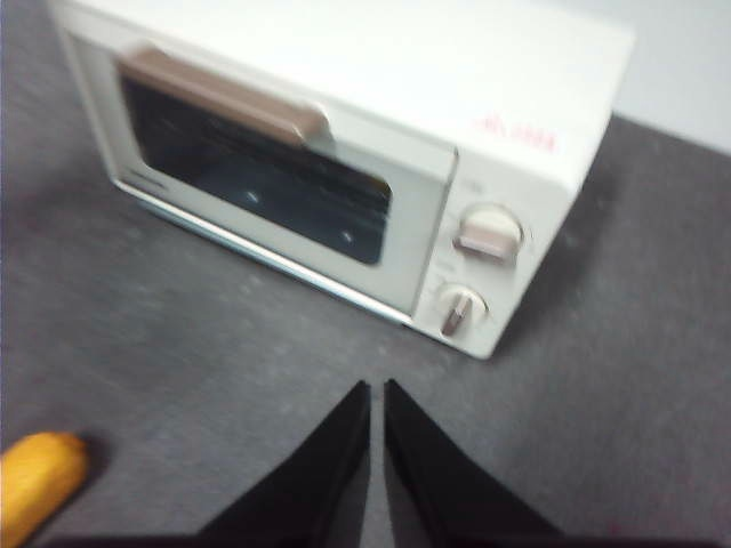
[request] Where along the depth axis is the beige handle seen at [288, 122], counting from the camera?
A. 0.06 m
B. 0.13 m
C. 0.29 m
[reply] C
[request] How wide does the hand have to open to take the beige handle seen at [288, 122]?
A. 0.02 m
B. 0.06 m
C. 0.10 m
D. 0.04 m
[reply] A
